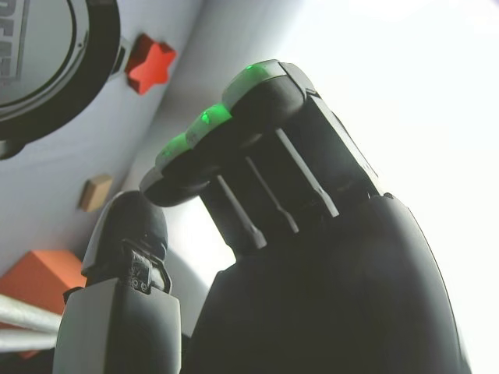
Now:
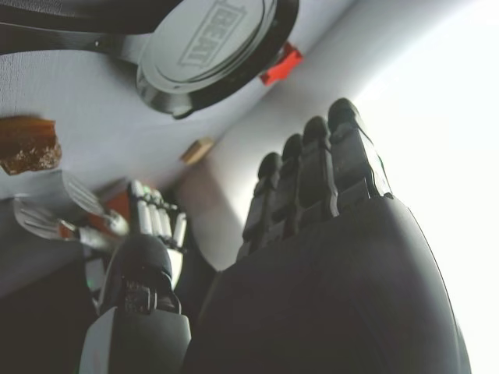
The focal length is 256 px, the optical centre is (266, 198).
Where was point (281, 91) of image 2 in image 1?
[174, 99]
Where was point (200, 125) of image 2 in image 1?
[77, 160]
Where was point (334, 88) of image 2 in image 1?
[229, 80]
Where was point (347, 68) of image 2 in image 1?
[235, 54]
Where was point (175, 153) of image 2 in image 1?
[67, 201]
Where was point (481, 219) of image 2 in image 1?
[431, 182]
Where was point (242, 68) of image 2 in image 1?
[81, 74]
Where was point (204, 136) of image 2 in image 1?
[97, 173]
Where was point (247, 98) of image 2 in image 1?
[132, 115]
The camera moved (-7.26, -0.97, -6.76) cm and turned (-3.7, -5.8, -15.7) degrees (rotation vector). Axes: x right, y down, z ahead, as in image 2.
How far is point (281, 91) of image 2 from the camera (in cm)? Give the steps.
In image 1: (174, 99)
Lens distortion: small
With the camera's turn undone = (174, 99) rotated by (3.7, 5.8, 15.7) degrees = (232, 64)
Shift in x = 232 - 281 = -49 px
Pixels from centre = 232 - 266 = -34 px
Depth = (focal length × move right - pixels from centre × move ahead) / shift = (256 × (-7.26) - (-34) × (-6.76)) / (-49) = (-1858.56 - 229.84) / (-49) = -2088.4 / (-49) = 42.6 cm
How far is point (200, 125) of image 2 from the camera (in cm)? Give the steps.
In image 1: (77, 160)
Lens distortion: small
With the camera's turn undone = (77, 160) rotated by (3.7, 5.8, 15.7) degrees = (130, 102)
Shift in x = 130 - 200 = -70 px
Pixels from centre = 130 - 266 = -136 px
Depth = (focal length × move right - pixels from centre × move ahead) / shift = (256 × (-7.26) - (-136) × (-6.76)) / (-70) = (-1858.56 - 919.36) / (-70) = -2777.92 / (-70) = 39.7 cm
